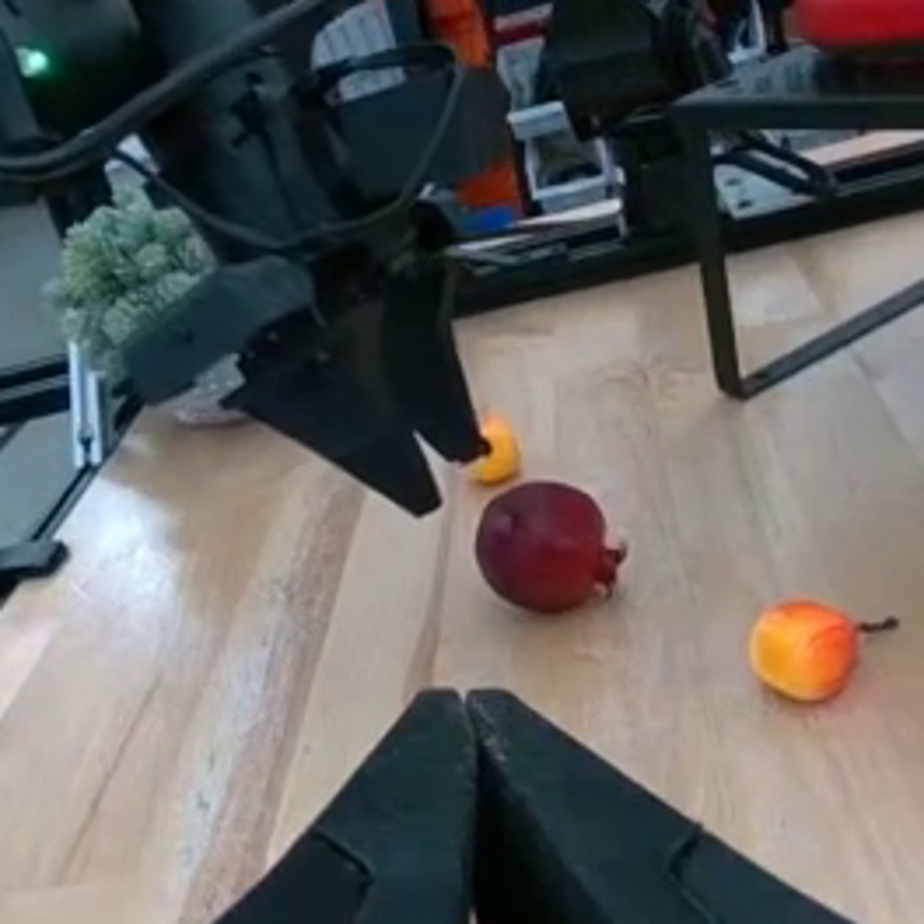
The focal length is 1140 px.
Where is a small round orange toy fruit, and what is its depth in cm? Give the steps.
Position in the image: (806, 635)
Endpoints: (750, 639), (856, 663)
Size in the image = √((856 − 750)² + (663 − 639)²) = 109 px
True size ≈ 3.0 cm
Distance from the camera = focal length × true size ÷ size in the image = 1140 × 3.0 ÷ 109 = 31.4 cm
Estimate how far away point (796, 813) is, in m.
0.31
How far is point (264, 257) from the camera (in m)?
0.34
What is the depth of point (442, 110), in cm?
34.5
